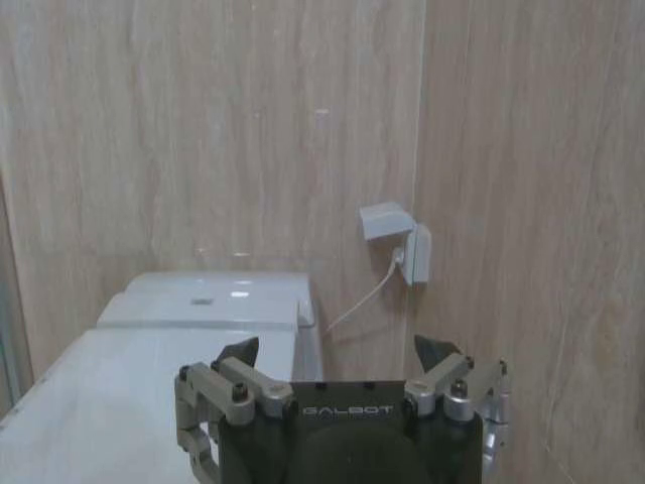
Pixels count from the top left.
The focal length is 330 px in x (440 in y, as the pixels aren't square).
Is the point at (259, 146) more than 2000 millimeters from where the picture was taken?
no

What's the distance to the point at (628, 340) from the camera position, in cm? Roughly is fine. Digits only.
29

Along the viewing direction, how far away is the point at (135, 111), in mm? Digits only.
817

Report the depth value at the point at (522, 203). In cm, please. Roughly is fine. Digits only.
44

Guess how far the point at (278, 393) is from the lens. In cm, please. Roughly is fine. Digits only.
13

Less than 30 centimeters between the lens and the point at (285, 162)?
no

